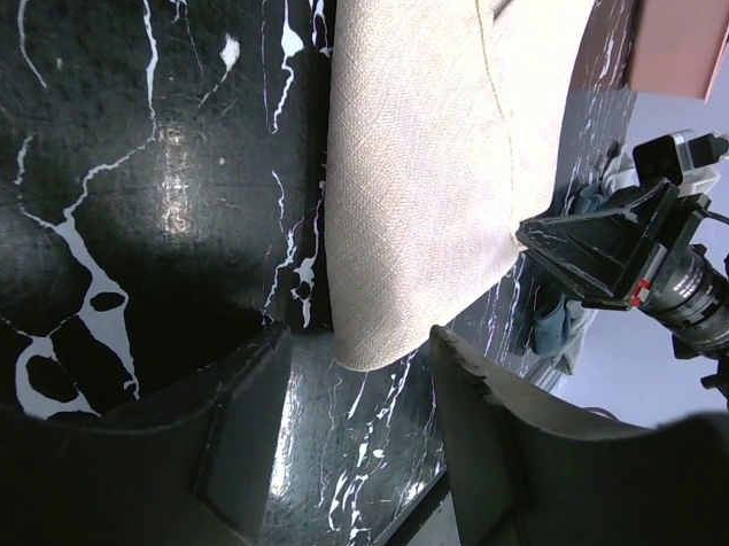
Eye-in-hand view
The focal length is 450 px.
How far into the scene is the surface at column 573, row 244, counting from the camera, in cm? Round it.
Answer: around 32 centimeters
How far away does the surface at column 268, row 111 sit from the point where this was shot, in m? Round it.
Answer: around 0.12 meters
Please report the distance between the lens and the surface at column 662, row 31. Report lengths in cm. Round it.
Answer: around 47 centimeters
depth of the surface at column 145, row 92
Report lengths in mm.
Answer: around 95 millimeters
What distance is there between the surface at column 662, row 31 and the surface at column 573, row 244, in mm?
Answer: around 328 millimeters
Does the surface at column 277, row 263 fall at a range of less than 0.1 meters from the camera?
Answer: nope
